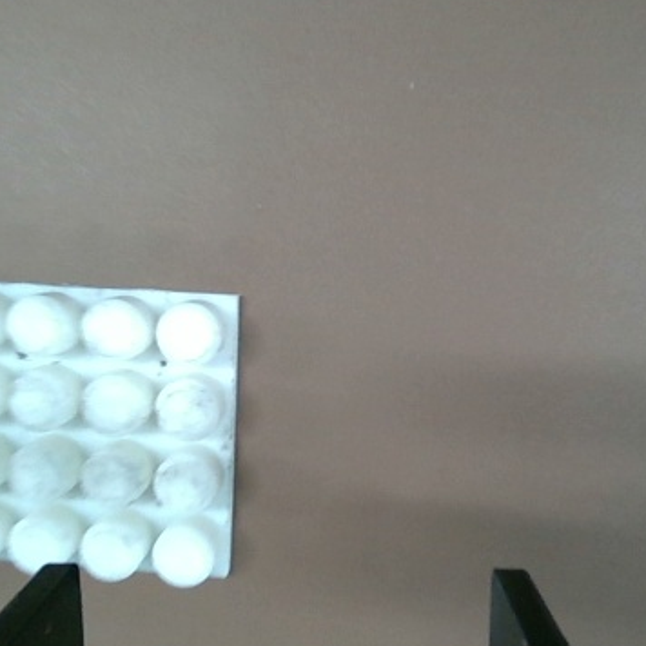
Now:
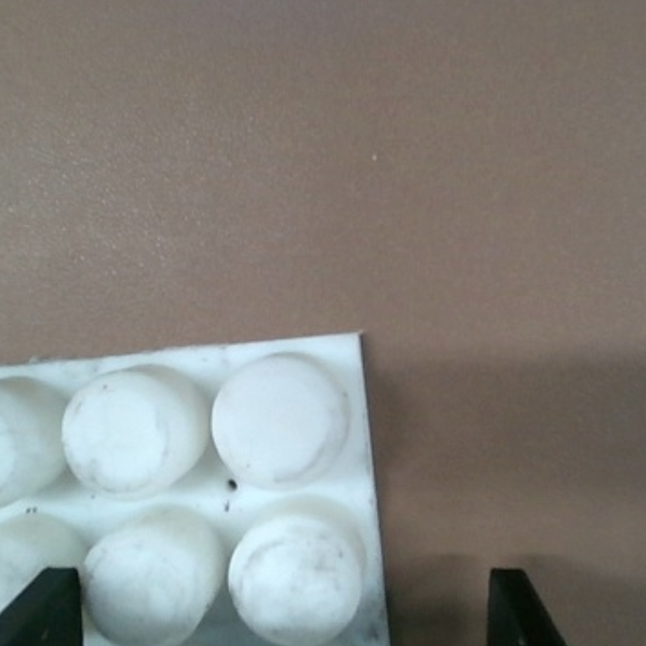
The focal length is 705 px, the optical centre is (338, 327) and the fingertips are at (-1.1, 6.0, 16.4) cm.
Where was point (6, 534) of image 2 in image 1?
[47, 370]
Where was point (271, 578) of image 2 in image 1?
[175, 407]
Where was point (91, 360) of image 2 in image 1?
[97, 288]
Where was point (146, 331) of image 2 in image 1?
[128, 278]
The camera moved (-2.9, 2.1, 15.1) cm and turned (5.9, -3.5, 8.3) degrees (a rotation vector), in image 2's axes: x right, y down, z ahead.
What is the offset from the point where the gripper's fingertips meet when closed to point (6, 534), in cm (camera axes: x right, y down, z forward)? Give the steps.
In image 1: (47, 370)
Lens distortion: small
Corrected for the turn = (47, 370) rotated by (-5.9, 3.5, -8.3) degrees = (107, 480)
Parallax in x = 107 - 6 = 101 px
Pixels from centre = 107 - 338 = -231 px
Depth = (focal length * move right - pixels from centre * move ahead) / parallax = (705 * (-2.9) - (-231) * 15.1) / 101 = (-2044.5 - (-3488.1)) / 101 = 1443.6 / 101 = 14.3 cm
Right of the camera = (x - centre x) * depth / focal length = (6 - 338) * 14.3 / 705 = -6.7 cm
Down from the camera = (y - centre y) * depth / focal length = (534 - 327) * 14.3 / 705 = 4.2 cm
From the fingertips = (right, down, depth) - fingertips = (-6.7, 4.2, 14.3) - (-1.1, 6.0, 16.4) = (-5.6, -1.8, -2.1) cm
Between the fingers? no
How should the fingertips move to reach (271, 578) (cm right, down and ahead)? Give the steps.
In image 1: (175, 407)
Lens distortion: small
Corrected for the turn = (175, 407) rotated by (-5.9, 3.5, -8.3) degrees = (236, 500)
Parallax in y = 500 - 578 = -78 px
Pixels from centre = 500 - 327 = 173 px
Depth = (focal length * move down - pixels from centre * move ahead) / parallax = (705 * 2.1 - 173 * 15.1) / (-78) = (1480.5 - 2612.3) / (-78) = -1131.8 / (-78) = 14.5 cm
Right of the camera = (x - centre x) * depth / focal length = (271 - 338) * 14.5 / 705 = -1.4 cm
Down from the camera = (y - centre y) * depth / focal length = (578 - 327) * 14.5 / 705 = 5.2 cm
From the fingertips = (right, down, depth) - fingertips = (-1.4, 5.2, 14.5) - (-1.1, 6.0, 16.4) = (-0.3, -0.8, -1.9) cm
Between the fingers? yes
